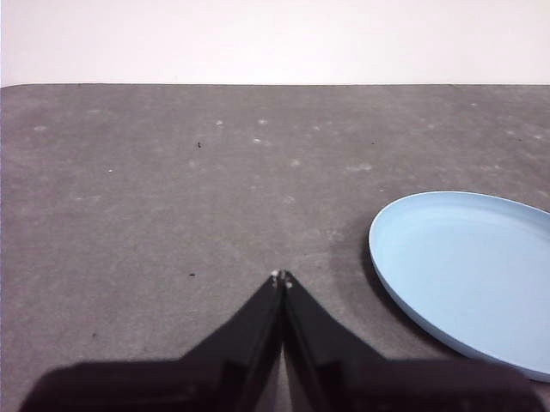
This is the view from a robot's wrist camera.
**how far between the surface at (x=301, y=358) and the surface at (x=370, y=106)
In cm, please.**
The distance is about 64.9 cm.

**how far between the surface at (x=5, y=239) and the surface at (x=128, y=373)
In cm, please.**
The distance is about 34.7 cm.

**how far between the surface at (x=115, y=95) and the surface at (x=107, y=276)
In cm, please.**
The distance is about 46.4 cm.

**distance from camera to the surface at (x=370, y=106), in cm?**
Roughly 68.3 cm.

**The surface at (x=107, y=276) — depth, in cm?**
About 29.9 cm from the camera.

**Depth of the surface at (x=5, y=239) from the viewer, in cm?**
I'd estimate 33.0 cm.

